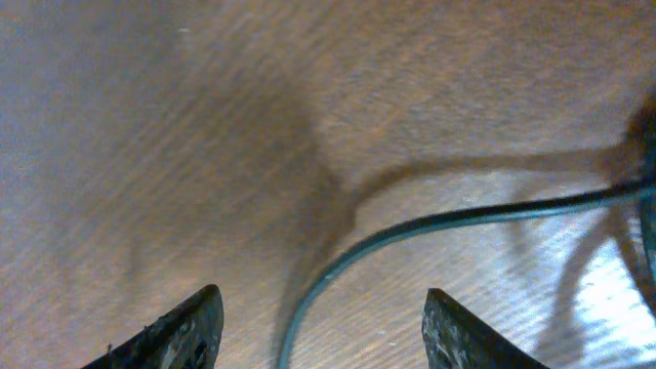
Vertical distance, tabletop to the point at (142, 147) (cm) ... 0.0
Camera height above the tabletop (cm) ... 13.5
